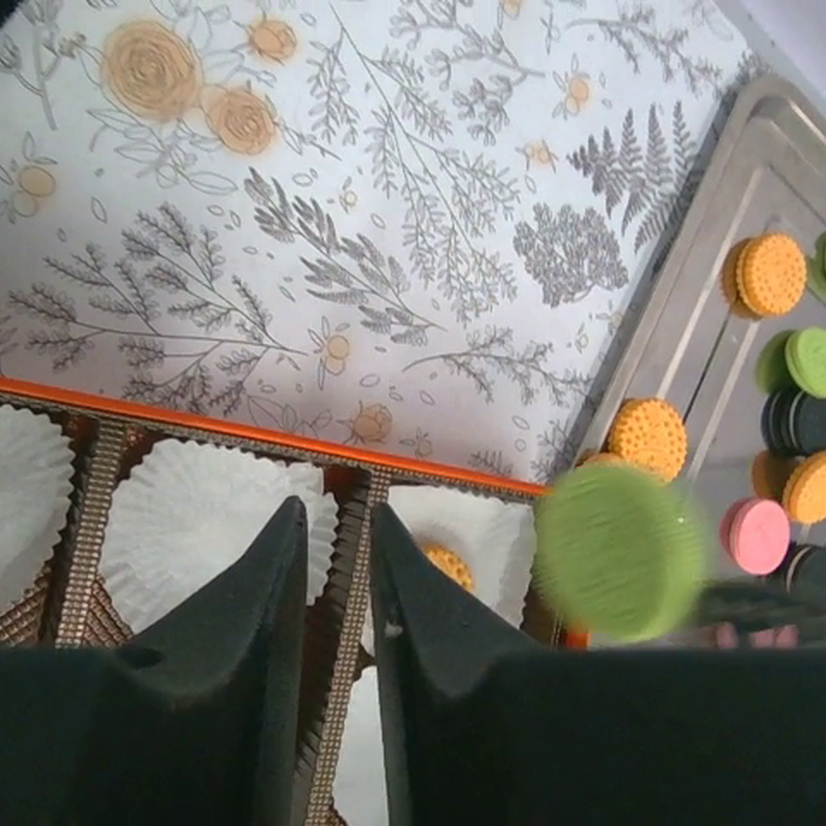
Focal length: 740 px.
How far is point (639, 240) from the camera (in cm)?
40.5
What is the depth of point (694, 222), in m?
0.41
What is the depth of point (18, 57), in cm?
27.8
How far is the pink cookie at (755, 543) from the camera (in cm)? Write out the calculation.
Physical size ≈ 4.5 cm
Endpoints: (755, 499), (755, 573)
Size in the image = 573 - 499 = 74 px
Depth = focal length × physical size / size in the image = 740 × 4.5 / 74 = 45.0 cm
